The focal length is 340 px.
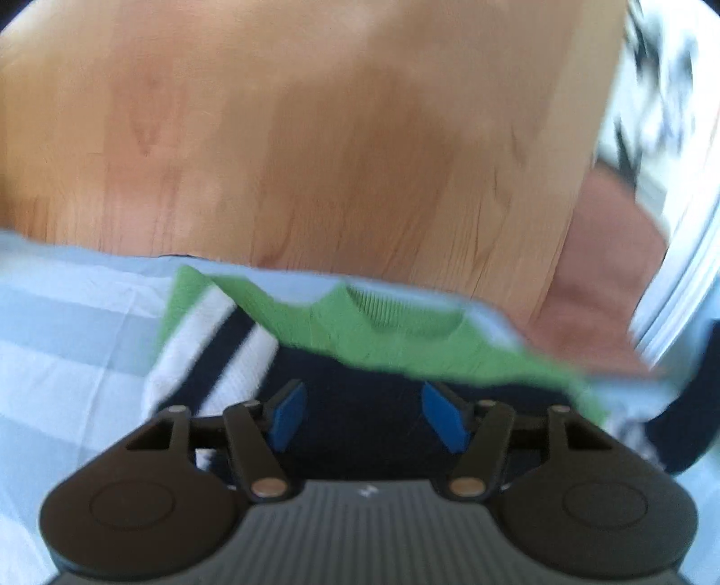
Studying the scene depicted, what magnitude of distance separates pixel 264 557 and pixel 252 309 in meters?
0.23

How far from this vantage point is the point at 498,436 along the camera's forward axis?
7.8 centimetres

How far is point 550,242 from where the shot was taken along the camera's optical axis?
0.41 metres

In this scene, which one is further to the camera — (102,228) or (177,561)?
(102,228)

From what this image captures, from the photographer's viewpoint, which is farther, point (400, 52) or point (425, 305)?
point (425, 305)

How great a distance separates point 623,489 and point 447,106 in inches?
13.90

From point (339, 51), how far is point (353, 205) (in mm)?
167

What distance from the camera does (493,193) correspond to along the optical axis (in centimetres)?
36.9

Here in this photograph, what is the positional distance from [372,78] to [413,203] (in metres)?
0.15

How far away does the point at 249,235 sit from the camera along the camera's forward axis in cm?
34.1

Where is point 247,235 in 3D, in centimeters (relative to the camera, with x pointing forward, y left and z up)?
(34.0, 12.9, 8.0)

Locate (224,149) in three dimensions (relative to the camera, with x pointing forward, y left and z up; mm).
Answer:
(280, 140, 157)

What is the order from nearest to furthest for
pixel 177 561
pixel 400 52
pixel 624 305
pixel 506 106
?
pixel 177 561, pixel 400 52, pixel 506 106, pixel 624 305

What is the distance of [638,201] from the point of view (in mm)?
414

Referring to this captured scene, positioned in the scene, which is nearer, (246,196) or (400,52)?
(400,52)

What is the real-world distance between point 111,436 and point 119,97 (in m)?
0.30

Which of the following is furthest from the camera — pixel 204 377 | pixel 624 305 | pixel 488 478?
pixel 624 305

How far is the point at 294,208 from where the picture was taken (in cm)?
33.6

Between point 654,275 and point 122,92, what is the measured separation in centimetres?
91.8

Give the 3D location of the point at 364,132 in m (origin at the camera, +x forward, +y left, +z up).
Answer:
(0.301, 0.003, 0.176)

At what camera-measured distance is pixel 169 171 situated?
0.28 m

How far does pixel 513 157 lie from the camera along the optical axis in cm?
34.4

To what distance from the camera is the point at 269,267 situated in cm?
36.6
